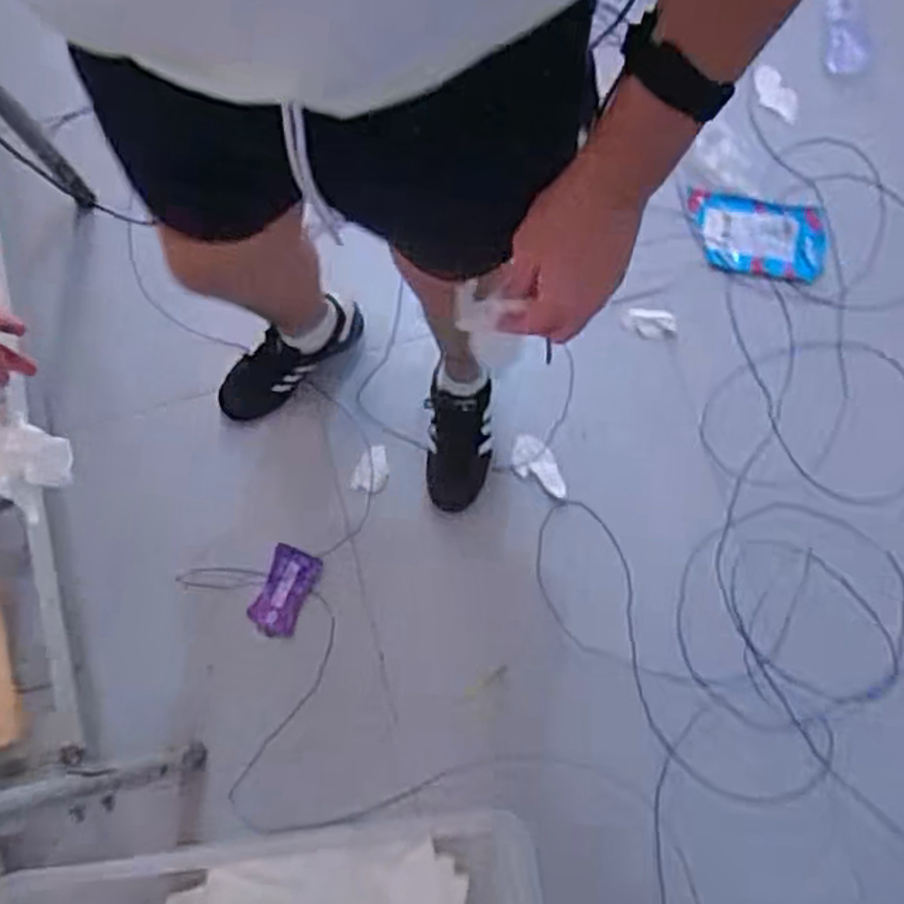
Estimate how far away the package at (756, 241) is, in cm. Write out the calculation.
Edge pixels: (691, 222), (827, 243)
Physical span ~ 24.0 cm
Span in pixels = sqrt((827 - 691)**2 + (243 - 222)**2) = 138 px
Focal length ~ 870 px
Distance = focal length * physical span / span in pixels = 870 * 24.0 / 138 = 151.3 cm
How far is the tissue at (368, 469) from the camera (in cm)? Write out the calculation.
Edge pixels: (371, 445), (371, 494)
Physical span ~ 7.9 cm
Span in pixels = 494 - 445 = 49 px
Distance = focal length * physical span / span in pixels = 870 * 7.9 / 49 = 140.3 cm
